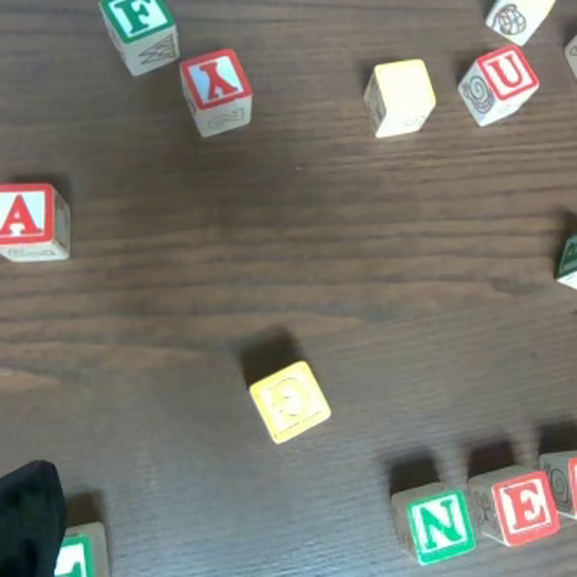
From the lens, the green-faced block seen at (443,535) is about 270 mm away.
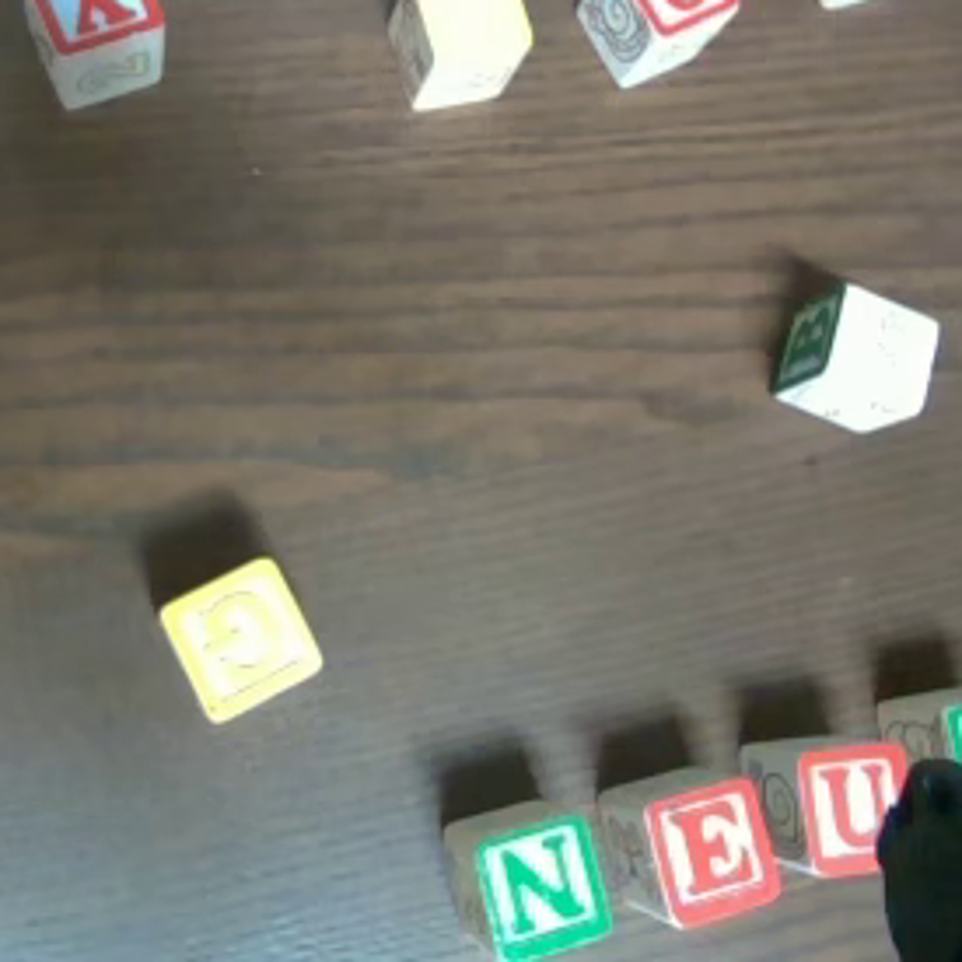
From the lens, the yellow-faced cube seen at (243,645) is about 271 mm away.
